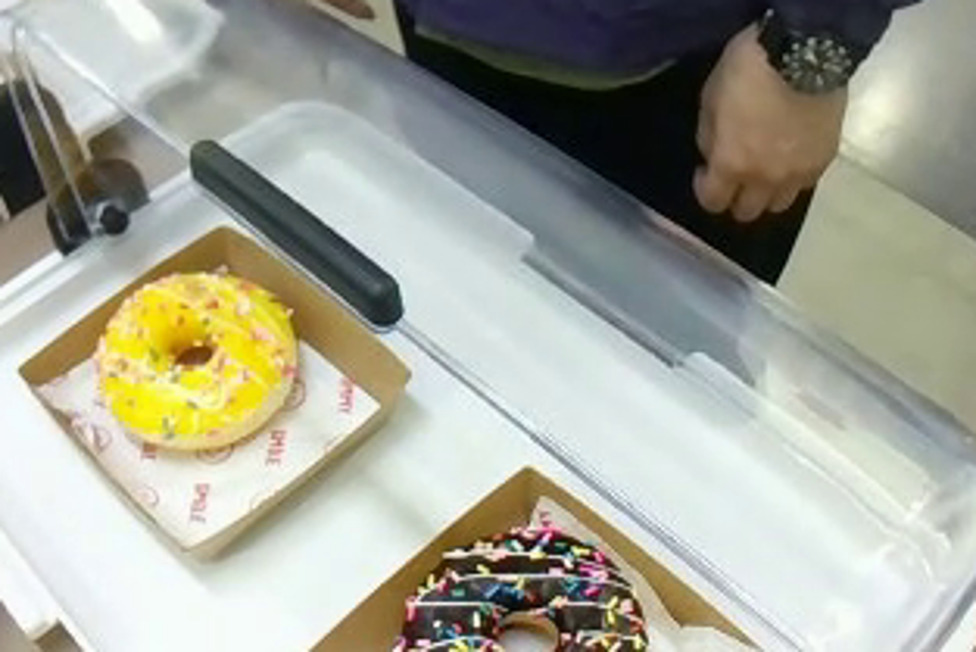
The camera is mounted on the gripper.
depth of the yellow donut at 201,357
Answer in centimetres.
52.6 centimetres from the camera.
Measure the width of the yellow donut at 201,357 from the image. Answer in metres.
I'd estimate 0.091 metres.
